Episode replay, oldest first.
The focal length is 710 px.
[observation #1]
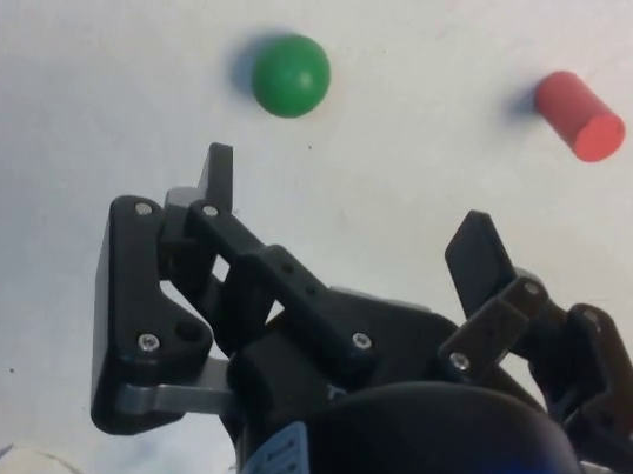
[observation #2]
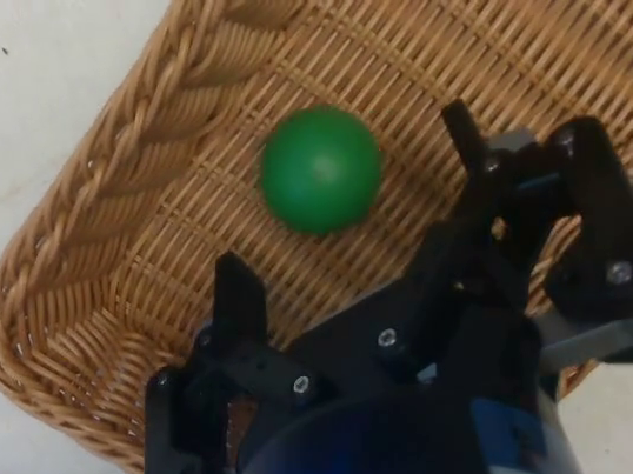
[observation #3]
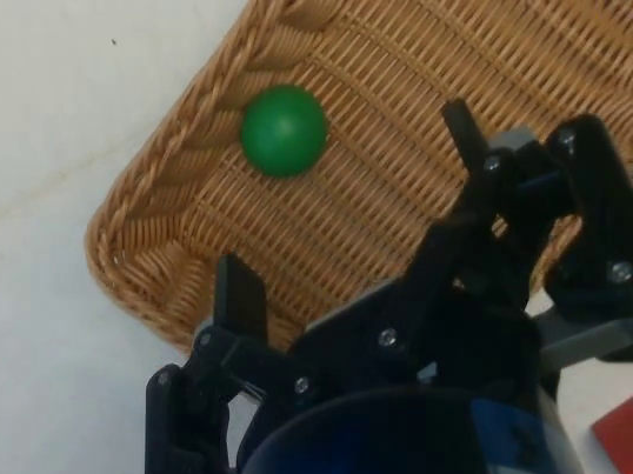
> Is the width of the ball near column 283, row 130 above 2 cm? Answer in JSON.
{"answer": true}
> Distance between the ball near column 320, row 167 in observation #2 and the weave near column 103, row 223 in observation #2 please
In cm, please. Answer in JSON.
{"answer_cm": 8.5}
